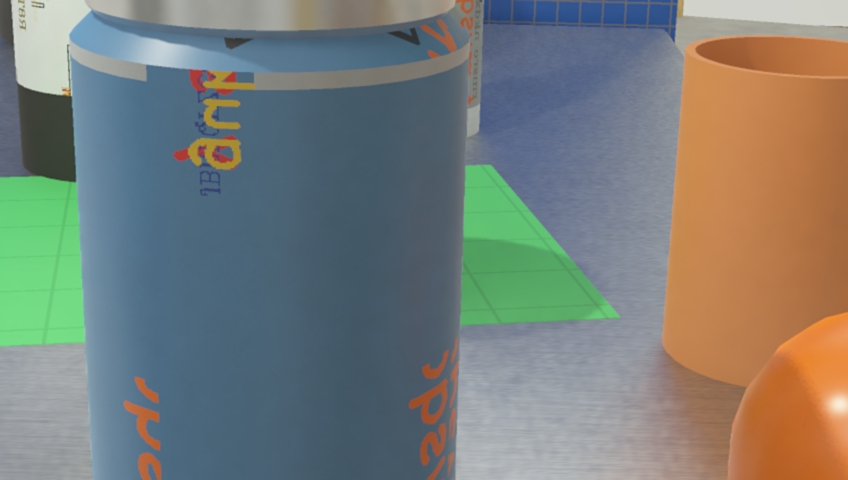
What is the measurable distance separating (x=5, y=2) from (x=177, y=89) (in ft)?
2.405

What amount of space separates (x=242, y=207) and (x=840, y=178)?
23.0 cm

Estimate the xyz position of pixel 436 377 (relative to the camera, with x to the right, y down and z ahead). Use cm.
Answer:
(0.3, 2.8, 30.1)

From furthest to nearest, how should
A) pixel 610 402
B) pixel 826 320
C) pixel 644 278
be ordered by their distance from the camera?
pixel 644 278 > pixel 610 402 > pixel 826 320

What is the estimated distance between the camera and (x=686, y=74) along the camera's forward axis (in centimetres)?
45.9

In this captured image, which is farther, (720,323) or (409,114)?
(720,323)

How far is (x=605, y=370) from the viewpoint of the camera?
0.469 metres

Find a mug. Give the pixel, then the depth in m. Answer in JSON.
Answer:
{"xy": [757, 200], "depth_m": 0.441}

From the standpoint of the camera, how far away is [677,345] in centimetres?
47.6

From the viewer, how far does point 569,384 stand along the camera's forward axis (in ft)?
1.501

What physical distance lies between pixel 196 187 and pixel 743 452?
0.440 ft

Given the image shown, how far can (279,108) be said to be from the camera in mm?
263

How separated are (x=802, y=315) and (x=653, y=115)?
378 mm

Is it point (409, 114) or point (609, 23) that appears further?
point (609, 23)

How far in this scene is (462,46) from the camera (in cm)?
28.8

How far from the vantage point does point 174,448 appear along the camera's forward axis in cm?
28.8

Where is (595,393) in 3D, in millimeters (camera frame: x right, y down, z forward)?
(53, 47, 451)

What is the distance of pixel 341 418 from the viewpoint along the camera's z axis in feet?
0.937
